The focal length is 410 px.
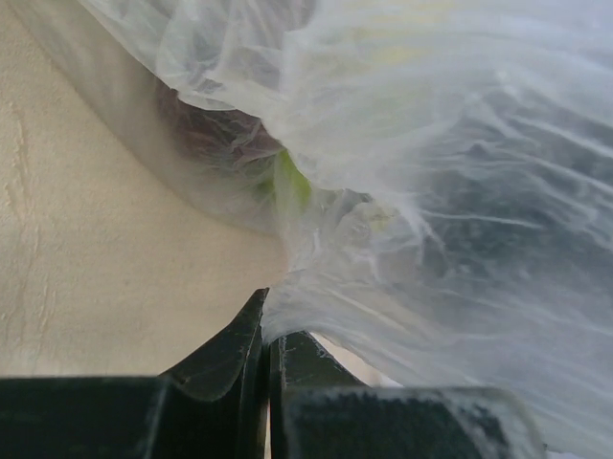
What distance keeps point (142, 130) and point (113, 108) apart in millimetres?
17

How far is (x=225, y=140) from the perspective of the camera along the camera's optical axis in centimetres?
23.7

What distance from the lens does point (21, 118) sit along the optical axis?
0.529ft

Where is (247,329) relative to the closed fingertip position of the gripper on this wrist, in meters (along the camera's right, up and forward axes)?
(-0.003, 0.000, -0.042)

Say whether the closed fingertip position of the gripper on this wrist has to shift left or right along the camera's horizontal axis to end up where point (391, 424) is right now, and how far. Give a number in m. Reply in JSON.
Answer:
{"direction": "right", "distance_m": 0.019}

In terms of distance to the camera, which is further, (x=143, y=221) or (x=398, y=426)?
(x=143, y=221)

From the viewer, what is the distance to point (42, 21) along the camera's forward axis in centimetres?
16.7

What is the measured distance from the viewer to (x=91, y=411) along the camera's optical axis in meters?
0.03

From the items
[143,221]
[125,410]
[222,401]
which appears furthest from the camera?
[143,221]

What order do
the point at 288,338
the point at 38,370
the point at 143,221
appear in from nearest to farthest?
the point at 288,338 → the point at 38,370 → the point at 143,221

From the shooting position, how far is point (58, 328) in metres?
0.17

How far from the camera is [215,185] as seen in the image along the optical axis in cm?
24.7

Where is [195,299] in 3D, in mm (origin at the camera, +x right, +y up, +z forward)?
(-64, -40, 234)

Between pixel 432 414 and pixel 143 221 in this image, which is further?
pixel 143 221

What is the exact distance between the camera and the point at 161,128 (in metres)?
0.21

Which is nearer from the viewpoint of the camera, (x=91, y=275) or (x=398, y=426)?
(x=398, y=426)

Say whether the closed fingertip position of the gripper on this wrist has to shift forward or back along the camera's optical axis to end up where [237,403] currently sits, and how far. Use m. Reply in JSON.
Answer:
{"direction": "back", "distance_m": 0.084}

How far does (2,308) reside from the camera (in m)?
0.15

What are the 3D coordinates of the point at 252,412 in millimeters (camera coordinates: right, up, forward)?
(-11, -38, 84)

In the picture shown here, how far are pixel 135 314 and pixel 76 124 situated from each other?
0.09m

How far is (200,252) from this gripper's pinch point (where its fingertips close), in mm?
106

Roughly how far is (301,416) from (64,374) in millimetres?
176

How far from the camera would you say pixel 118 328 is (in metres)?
0.19

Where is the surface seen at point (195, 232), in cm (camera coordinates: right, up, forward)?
(-6.5, -0.2, 23.9)

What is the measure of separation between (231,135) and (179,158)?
3.2 centimetres

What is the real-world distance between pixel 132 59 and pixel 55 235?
9.1 centimetres

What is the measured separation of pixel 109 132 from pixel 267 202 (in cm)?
10.9
